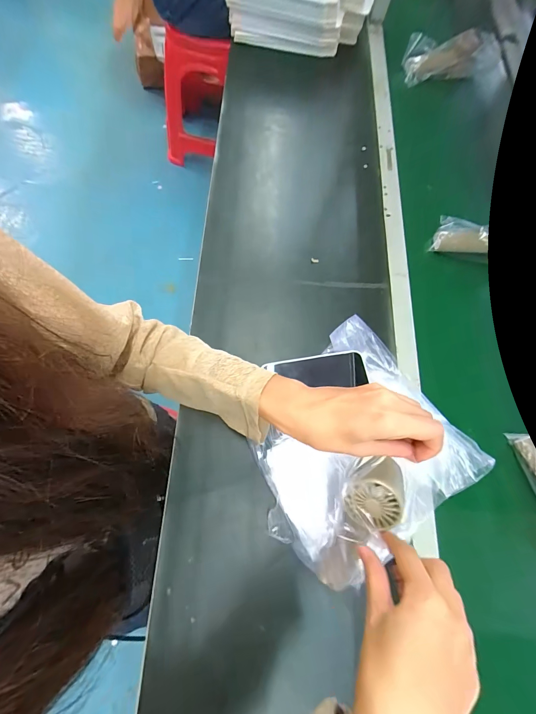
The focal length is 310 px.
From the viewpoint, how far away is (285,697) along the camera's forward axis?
0.34m

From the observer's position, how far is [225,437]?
1.326 ft

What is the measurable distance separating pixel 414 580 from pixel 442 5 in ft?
4.11

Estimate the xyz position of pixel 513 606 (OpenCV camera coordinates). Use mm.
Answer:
(309, 313, 394)

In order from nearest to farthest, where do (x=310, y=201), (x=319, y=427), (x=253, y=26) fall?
(x=319, y=427)
(x=310, y=201)
(x=253, y=26)

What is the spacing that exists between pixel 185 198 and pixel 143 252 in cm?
38.0

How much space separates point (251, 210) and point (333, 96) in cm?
30.4

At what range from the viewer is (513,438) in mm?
433

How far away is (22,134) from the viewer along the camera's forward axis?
1.40m

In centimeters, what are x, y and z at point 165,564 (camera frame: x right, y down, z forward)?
(-11.9, 24.0, 36.4)

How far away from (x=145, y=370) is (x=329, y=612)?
0.35m

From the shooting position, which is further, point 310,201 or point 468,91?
point 468,91

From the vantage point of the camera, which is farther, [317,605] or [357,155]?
[357,155]

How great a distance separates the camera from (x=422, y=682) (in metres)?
0.19

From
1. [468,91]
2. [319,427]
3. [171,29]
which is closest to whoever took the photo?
[319,427]

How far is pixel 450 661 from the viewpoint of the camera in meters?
0.19

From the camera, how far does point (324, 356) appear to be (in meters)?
0.45

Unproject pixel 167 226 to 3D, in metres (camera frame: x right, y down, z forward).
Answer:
(-0.487, -0.631, 1.521)

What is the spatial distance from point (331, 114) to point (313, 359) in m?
0.49

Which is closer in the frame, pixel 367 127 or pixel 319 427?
pixel 319 427

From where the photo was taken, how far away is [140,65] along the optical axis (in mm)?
1417

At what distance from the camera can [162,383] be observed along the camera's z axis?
0.35 meters

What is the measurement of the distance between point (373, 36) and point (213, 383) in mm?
887
